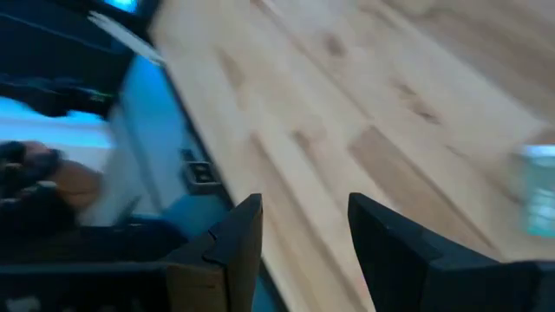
I want to know how far point (532, 120) is from the camera. Measure in cm. Roughly is fine. It's 22 centimeters away.
What distance is point (360, 52) from the camera at? Measure in cm. Roughly is fine. Depth: 31 centimeters.
the depth at point (146, 73)? Measure in cm. Roughly is fine. It's about 63 centimeters away.
